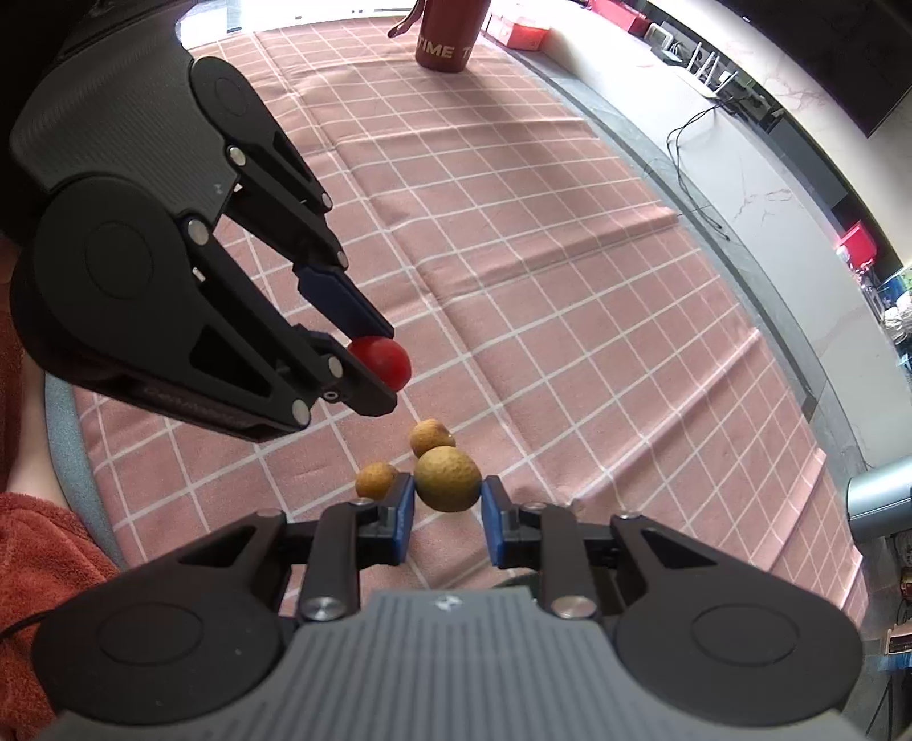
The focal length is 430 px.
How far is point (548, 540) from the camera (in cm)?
8.1
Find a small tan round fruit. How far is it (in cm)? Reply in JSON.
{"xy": [448, 477], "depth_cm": 13.7}
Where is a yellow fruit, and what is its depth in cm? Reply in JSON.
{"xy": [428, 433], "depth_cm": 22.8}
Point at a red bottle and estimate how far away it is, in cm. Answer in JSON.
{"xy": [451, 24], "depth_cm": 36.7}
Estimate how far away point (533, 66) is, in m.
1.350
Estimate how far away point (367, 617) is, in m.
0.052
